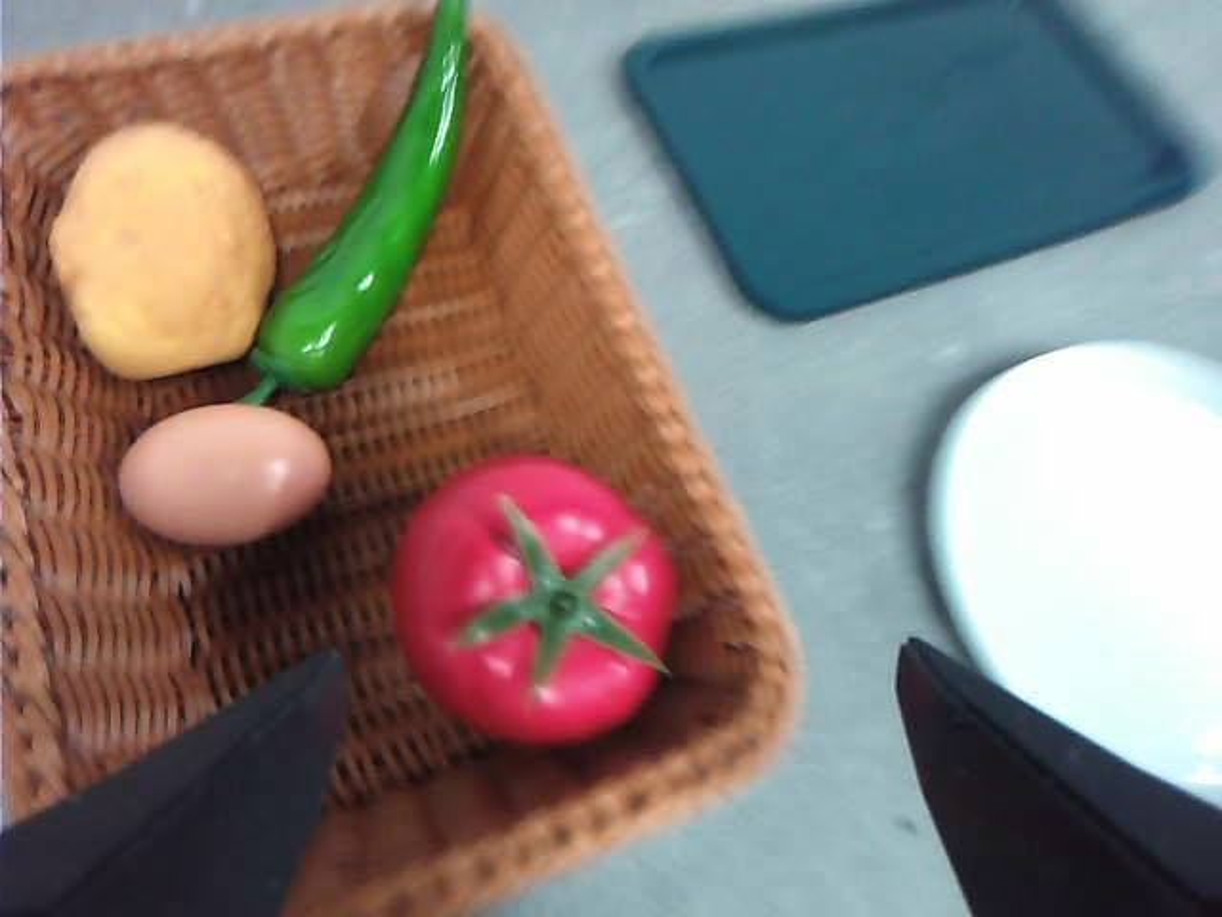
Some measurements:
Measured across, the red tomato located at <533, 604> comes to 0.077 m.
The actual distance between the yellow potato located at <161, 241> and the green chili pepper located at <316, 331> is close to 0.051 m.
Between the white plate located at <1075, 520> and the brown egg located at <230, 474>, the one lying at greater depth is the white plate.
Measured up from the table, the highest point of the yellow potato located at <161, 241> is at 0.068 m.
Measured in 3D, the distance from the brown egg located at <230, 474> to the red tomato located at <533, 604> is 0.104 m.
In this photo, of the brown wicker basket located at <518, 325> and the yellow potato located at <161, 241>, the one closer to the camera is the yellow potato.
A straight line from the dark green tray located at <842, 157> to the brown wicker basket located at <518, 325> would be 0.182 m long.
